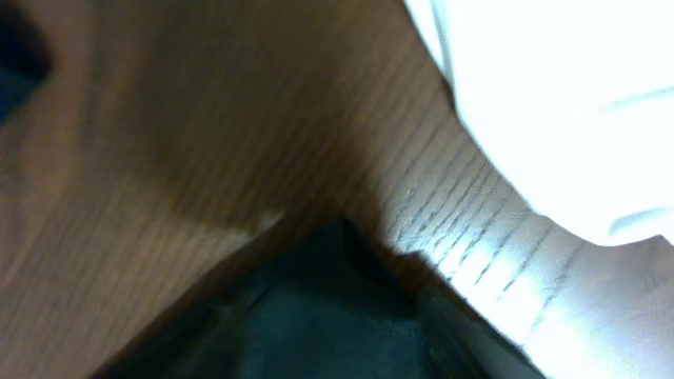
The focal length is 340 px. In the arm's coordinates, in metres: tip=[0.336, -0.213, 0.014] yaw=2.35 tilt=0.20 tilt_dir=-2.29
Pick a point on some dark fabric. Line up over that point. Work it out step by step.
Dark fabric: pixel (319, 319)
Spot straight below the gripper: (334, 277)
Gap right in the picture ≈ -0.006 m
Gap up in the picture ≈ -0.016 m
Picture right, in the arm's axes = (cos(yaw), sin(yaw)) = (cos(2.35), sin(2.35)) = (-0.703, 0.711)
Picture up, in the arm's axes = (-sin(yaw), cos(yaw)) = (-0.711, -0.703)
Move = gap right · picture right + gap up · picture up = -0.006 · (-0.703, 0.711) + (-0.016) · (-0.711, -0.703) = (0.016, 0.007) m
Target = tip + move = (0.336, -0.213) + (0.016, 0.007) = (0.352, -0.206) m
Length of the move = √(0.016² + 0.007²) = 0.017 m
Lined up before moving (within 0.02 m)? 0.017 < 0.02, so yes
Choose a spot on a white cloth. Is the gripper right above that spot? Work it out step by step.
White cloth: pixel (558, 66)
Spot straight below the gripper: (334, 277)
Gap right in the picture ≈ 0.063 m
Gap up in the picture ≈ 0.068 m
Picture right, in the arm's axes = (cos(yaw), sin(yaw)) = (cos(2.35), sin(2.35)) = (-0.703, 0.711)
Picture up, in the arm's axes = (-sin(yaw), cos(yaw)) = (-0.711, -0.703)
Move = gap right · picture right + gap up · picture up = 0.063 · (-0.703, 0.711) + 0.068 · (-0.711, -0.703) = (-0.093, -0.003) m
Target = tip + move = (0.336, -0.213) + (-0.093, -0.003) = (0.243, -0.216) m
Length of the move = √((-0.093)² + (-0.003)²) = 0.093 m
Lined up (within 0.02 m)? 0.093 ≥ 0.02, so no
